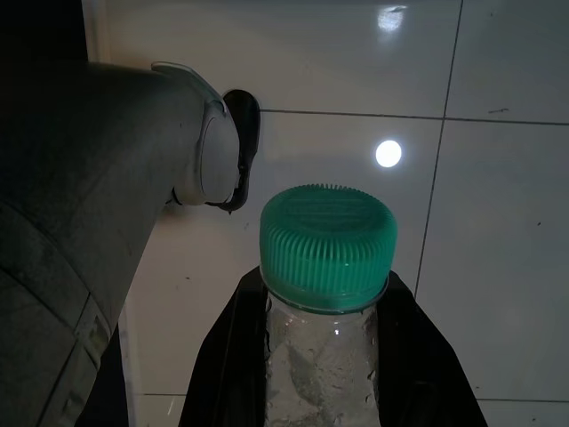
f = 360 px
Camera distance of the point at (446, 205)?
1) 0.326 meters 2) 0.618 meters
2
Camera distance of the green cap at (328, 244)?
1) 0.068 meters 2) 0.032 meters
1
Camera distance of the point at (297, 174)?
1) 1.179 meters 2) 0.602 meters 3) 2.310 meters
2
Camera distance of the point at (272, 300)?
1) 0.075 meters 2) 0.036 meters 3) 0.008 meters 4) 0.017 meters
1
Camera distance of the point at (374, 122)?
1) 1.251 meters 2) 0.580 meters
2
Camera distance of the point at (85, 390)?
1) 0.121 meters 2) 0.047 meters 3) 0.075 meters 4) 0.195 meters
1
